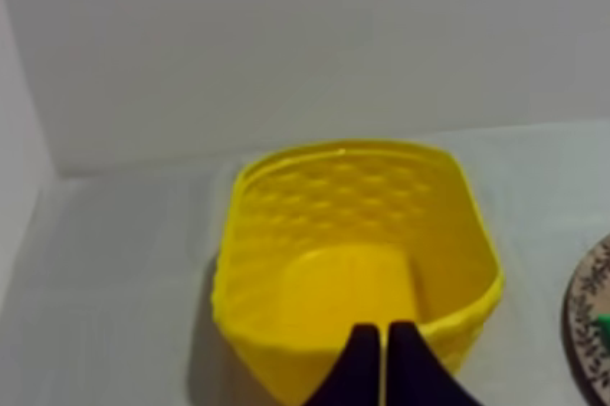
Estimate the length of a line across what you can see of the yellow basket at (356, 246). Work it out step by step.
Physical span: about 19.8 cm
Edge pixels: (214, 298), (485, 232)
Apparent span = sqrt((485 - 214)^2 + (298 - 232)^2) = 279 px
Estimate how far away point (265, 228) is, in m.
0.50
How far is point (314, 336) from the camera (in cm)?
46.9
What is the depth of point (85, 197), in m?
0.65
